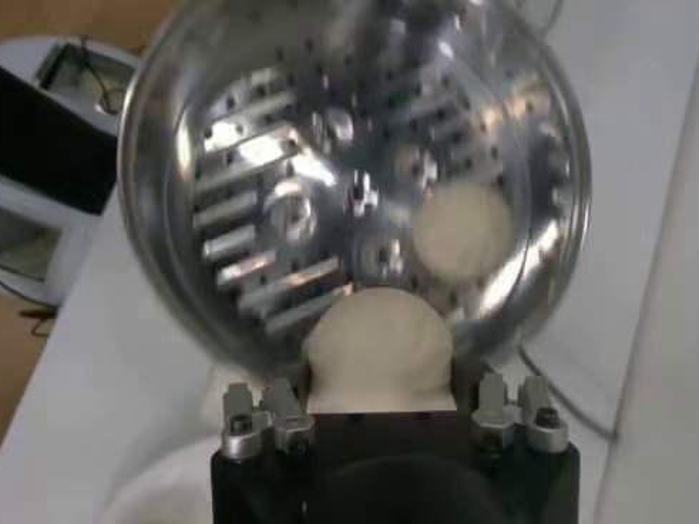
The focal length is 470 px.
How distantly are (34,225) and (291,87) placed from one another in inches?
35.65

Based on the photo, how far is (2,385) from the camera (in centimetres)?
116.1

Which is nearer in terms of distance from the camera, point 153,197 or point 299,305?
point 153,197

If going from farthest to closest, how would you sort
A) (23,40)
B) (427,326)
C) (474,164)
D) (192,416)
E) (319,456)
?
(23,40), (192,416), (474,164), (427,326), (319,456)

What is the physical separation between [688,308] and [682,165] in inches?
6.78

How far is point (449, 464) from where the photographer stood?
131mm

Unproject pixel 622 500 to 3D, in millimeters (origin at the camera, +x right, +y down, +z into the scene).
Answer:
(288, 251, 474)

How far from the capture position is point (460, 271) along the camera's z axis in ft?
1.060

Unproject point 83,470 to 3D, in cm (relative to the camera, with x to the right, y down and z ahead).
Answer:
(-25.6, 20.1, 45.5)

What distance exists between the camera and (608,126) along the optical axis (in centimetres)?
54.8

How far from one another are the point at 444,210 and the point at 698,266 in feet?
1.302

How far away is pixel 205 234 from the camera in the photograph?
35.0 centimetres

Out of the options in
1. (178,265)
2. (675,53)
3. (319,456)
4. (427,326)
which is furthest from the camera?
(675,53)

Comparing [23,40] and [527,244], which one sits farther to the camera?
[23,40]

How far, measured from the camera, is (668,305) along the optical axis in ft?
1.698

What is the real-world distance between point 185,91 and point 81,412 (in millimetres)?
330

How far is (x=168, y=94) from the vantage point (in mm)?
318

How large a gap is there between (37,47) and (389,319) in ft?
3.835

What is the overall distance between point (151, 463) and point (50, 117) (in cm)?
69.4

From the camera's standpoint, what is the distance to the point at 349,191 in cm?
36.5

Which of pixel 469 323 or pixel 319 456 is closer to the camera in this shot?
pixel 319 456

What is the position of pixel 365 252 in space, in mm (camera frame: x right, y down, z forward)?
(12, -7, 359)

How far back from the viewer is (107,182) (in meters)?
0.988
